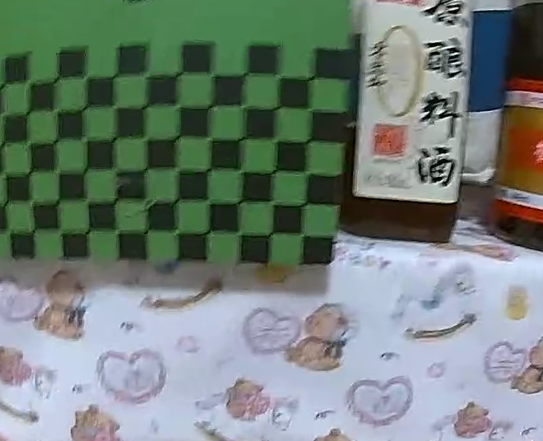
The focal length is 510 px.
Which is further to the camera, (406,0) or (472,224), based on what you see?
(472,224)

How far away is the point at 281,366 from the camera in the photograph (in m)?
0.249

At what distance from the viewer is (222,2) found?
0.629ft

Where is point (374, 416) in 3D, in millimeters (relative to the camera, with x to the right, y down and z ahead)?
(57, 106, 257)

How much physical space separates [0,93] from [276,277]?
155 millimetres

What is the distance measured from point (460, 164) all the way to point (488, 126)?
0.053m

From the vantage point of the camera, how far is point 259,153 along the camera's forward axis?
0.206 meters

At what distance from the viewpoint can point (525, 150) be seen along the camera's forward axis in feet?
0.903

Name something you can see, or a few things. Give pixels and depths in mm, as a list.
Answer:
- green checkered box [146, 127]: 202 mm

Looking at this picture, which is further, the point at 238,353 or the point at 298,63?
the point at 238,353

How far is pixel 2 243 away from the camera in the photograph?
8.24 inches

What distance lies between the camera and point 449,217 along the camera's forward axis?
0.271 m

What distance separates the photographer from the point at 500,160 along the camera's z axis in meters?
0.295

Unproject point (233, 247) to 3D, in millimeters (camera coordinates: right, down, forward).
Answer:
(-16, 11, 214)

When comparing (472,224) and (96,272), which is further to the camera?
(472,224)

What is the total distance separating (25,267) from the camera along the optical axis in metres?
0.231

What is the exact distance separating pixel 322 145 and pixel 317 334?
0.316 feet

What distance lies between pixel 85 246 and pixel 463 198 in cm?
25.0
